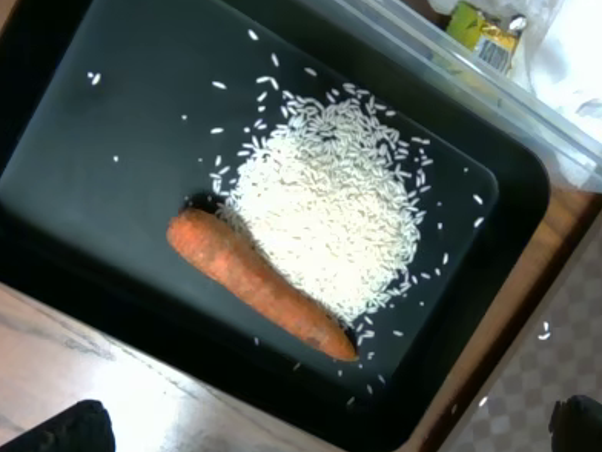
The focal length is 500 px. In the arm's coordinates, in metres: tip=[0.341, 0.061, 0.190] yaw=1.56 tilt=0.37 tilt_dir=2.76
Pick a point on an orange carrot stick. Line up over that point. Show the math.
Orange carrot stick: at (211, 246)
Going straight down, the gripper lands at: (280, 268)
Offset right in the image ≈ -0.036 m
Offset up in the image ≈ 0.016 m
Image right, in the arm's axes = (cos(yaw), sin(yaw)) = (cos(1.56), sin(1.56)) = (0.011, 1.000)
Image up, in the arm's axes = (-sin(yaw), cos(yaw)) = (-1.000, 0.011)
Move = offset right · image right + offset up · image up = -0.036 · (0.011, 1.000) + 0.016 · (-1.000, 0.011) = (-0.016, -0.036) m
Target = tip + move = (0.341, 0.061) + (-0.016, -0.036) = (0.325, 0.025) m
Distance to move = √((-0.016)² + (-0.036)²) = 0.039 m
Lined up before moving (within 0.02 m)? 0.039 ≥ 0.02, so no
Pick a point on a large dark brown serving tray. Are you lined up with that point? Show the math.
Large dark brown serving tray: at (68, 171)
Going straight down, the gripper lands at: (280, 268)
Offset right in the image ≈ -0.115 m
Offset up in the image ≈ 0.053 m
Image right, in the arm's axes = (cos(yaw), sin(yaw)) = (cos(1.56), sin(1.56)) = (0.011, 1.000)
Image up, in the arm's axes = (-sin(yaw), cos(yaw)) = (-1.000, 0.011)
Move = offset right · image right + offset up · image up = -0.115 · (0.011, 1.000) + 0.053 · (-1.000, 0.011) = (-0.054, -0.114) m
Target = tip + move = (0.341, 0.061) + (-0.054, -0.114) = (0.287, -0.053) m
Distance to move = √((-0.054)² + (-0.114)²) = 0.126 m
Lined up (within 0.02 m)? 0.126 ≥ 0.02, so no
